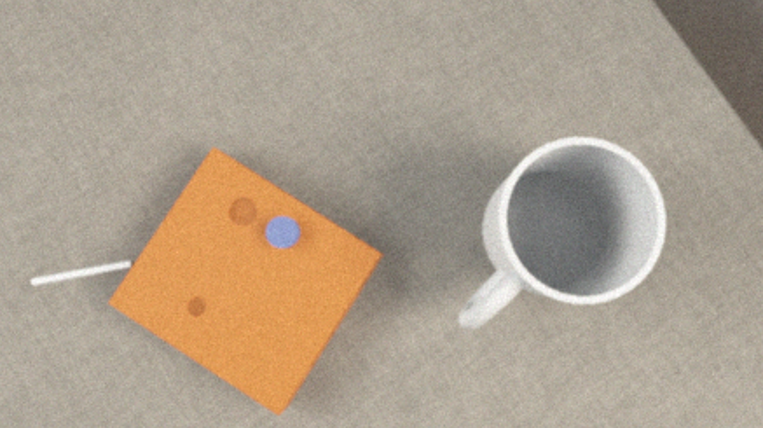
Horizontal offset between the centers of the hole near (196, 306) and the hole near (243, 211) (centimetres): 5.8 cm
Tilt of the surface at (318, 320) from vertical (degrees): 90°
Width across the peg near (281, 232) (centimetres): 1.8 cm
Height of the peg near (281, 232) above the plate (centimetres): 0.8 cm
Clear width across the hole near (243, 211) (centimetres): 1.6 cm
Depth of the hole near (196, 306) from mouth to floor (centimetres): 0.4 cm
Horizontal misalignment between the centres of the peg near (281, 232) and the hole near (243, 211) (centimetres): 2.6 cm
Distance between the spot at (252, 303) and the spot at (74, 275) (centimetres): 11.4 cm
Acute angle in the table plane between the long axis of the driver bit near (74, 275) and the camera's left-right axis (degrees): 10°
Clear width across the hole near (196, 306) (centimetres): 1.0 cm
